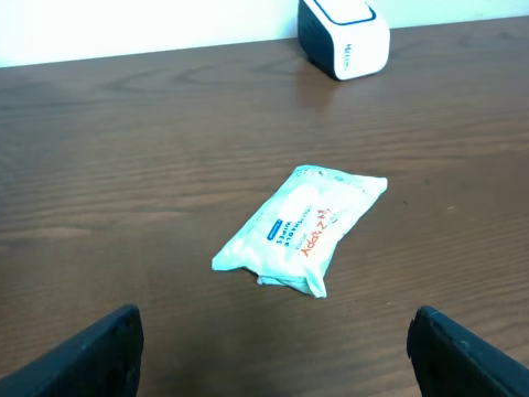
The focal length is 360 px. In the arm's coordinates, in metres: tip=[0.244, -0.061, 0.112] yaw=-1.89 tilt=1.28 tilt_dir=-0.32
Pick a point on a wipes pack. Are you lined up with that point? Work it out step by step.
Wipes pack: pixel (282, 246)
Going straight down, the gripper lands: below the image
Error right in the image ≈ 0.009 m
Error up in the image ≈ 0.110 m
Image right, in the arm's axes = (cos(yaw), sin(yaw)) = (cos(-1.89), sin(-1.89)) = (-0.314, -0.949)
Image up, in the arm's axes = (-sin(yaw), cos(yaw)) = (0.949, -0.314)
Move = error right × image right + error up × image up = 0.009 × (-0.314, -0.949) + 0.110 × (0.949, -0.314) = (0.102, -0.043) m
Goal = tip + move = (0.244, -0.061) + (0.102, -0.043) = (0.346, -0.104) m
Length of the move = √(0.102² + (-0.043)²) = 0.111 m
Lined up (within 0.02 m)? 0.111 ≥ 0.02, so no
